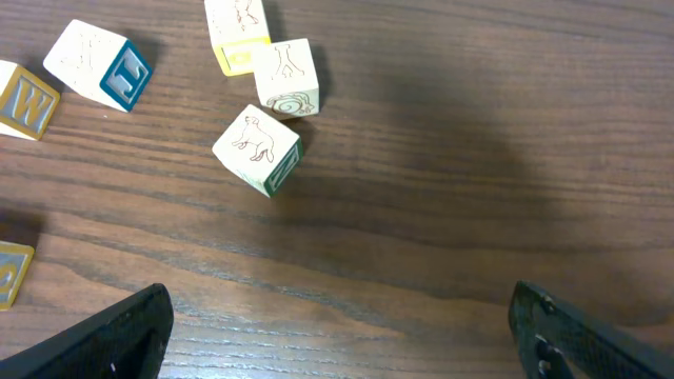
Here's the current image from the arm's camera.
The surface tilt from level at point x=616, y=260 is 0 deg.
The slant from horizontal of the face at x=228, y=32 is 6 deg.
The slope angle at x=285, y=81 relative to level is 4 deg.
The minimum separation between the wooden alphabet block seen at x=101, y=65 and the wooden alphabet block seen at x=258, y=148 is 6.4 centimetres.
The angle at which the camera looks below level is 75 deg.
